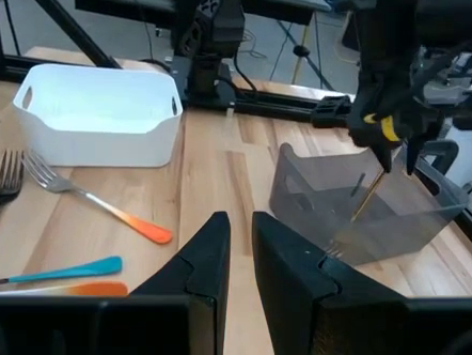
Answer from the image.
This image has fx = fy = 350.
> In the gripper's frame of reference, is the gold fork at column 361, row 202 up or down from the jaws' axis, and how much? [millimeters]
130 millimetres down
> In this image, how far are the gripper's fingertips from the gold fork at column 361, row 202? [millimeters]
Approx. 343 millimetres
